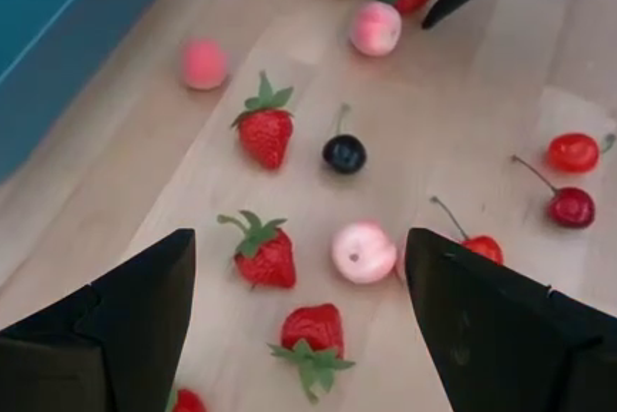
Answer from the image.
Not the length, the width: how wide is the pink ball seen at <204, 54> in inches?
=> 1.1 in
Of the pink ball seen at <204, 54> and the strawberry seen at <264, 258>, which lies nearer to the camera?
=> the strawberry
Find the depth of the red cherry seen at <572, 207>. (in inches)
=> 10.0 in
